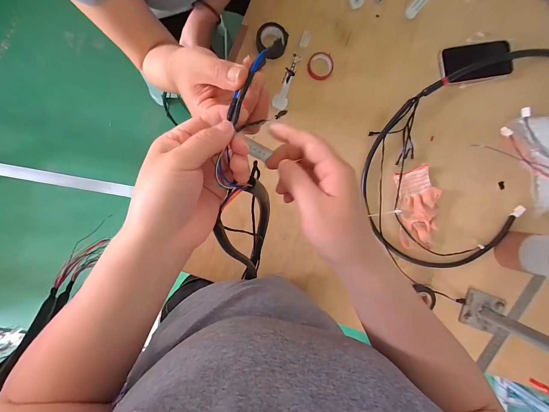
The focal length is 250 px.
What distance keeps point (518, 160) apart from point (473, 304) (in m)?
0.314

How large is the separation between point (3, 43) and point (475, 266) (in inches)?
70.01

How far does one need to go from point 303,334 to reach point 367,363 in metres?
0.052

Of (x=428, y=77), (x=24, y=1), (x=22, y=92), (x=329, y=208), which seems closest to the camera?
(x=329, y=208)

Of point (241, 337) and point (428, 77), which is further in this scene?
point (428, 77)

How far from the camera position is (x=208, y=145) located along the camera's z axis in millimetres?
181

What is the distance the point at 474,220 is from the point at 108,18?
2.453 feet

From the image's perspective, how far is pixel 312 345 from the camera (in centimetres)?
20.4

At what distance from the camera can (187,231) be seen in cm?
18.9

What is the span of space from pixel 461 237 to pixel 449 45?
0.386m

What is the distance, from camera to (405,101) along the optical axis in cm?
49.7

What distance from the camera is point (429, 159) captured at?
52.6 cm

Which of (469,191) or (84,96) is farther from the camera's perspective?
(84,96)

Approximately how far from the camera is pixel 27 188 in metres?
1.199

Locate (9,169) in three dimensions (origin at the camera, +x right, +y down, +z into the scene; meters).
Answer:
(-1.148, -0.158, 1.105)

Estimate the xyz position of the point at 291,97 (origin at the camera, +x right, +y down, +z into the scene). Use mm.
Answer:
(34, -216, 507)

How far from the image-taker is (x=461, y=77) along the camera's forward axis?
0.501 meters

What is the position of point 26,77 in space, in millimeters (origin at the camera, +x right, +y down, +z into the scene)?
(-1049, -544, 1079)

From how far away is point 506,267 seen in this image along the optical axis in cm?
53.0

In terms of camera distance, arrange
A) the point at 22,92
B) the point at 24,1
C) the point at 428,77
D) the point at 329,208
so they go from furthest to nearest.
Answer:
1. the point at 22,92
2. the point at 24,1
3. the point at 428,77
4. the point at 329,208

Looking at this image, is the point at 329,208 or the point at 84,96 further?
the point at 84,96

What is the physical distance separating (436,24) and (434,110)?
16.5 centimetres

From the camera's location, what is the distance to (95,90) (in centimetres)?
117.6
